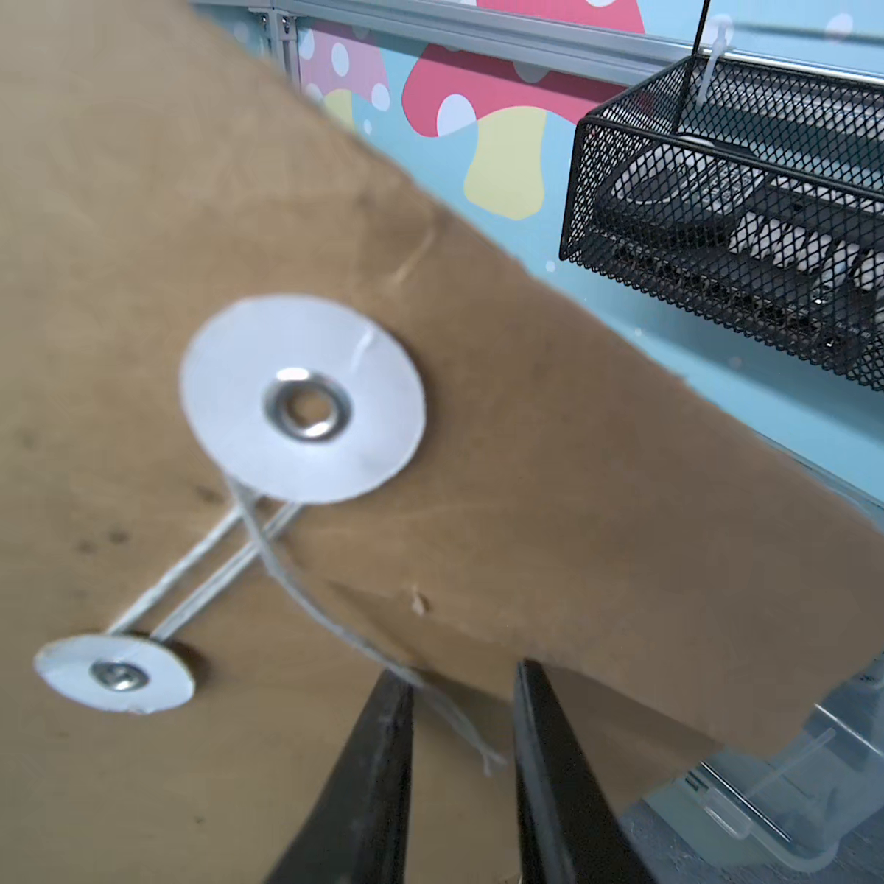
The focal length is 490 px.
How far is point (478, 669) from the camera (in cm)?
9.3
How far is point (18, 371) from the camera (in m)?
0.060
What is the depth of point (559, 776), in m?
0.070
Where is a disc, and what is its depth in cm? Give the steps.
Position in the image: (281, 351)
Edges: (191, 343), (413, 454)
Span in pixels = sqrt((413 - 191)^2 + (454 - 343)^2) = 248 px
Physical span: about 2.9 cm
Depth = focal length * physical span / span in pixels = 490 * 2.9 / 248 = 5.7 cm
